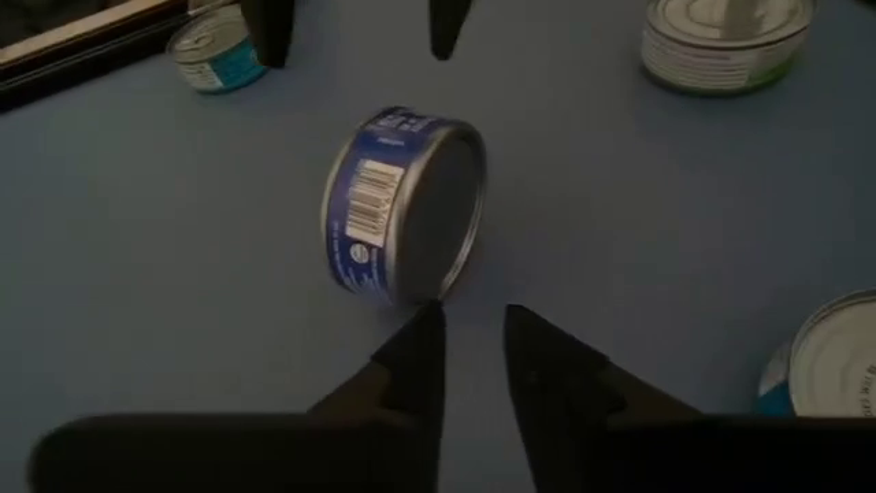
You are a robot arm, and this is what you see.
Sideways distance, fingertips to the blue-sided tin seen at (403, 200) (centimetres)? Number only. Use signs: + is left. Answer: 2.4
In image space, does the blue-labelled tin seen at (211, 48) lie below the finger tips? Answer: no
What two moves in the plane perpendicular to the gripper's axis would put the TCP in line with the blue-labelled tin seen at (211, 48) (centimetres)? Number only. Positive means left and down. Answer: 19.8, -8.8
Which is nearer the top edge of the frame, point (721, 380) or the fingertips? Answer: the fingertips
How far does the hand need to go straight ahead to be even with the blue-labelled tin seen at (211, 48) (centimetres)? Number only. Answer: 29.4
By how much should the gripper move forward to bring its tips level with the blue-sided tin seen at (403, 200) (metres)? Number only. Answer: 0.061
